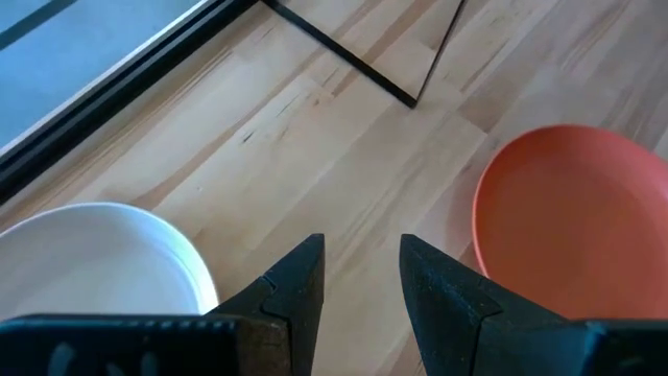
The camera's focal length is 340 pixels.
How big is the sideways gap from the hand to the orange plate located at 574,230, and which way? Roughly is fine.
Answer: The lateral offset of the orange plate located at 574,230 from the gripper fingertips is 20 centimeters right.
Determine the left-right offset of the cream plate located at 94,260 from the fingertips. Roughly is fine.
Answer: Seen from the wrist camera, the cream plate located at 94,260 is offset from the fingertips by 21 centimeters left.
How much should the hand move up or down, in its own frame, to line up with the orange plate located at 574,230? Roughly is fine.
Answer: In gripper coordinates, the vertical correction needed to align with the orange plate located at 574,230 is 8 centimeters down.
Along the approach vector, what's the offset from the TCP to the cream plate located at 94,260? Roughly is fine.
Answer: Along the tool axis, the cream plate located at 94,260 sits beyond the tool tip by 14 centimeters.
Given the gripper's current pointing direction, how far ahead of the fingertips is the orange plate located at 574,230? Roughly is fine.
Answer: In the gripper's forward direction, the gap from the tips to the orange plate located at 574,230 measures 17 centimeters.
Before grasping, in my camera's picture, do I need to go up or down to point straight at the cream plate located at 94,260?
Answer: In the gripper's camera frame, the direction toward the cream plate located at 94,260 is down.
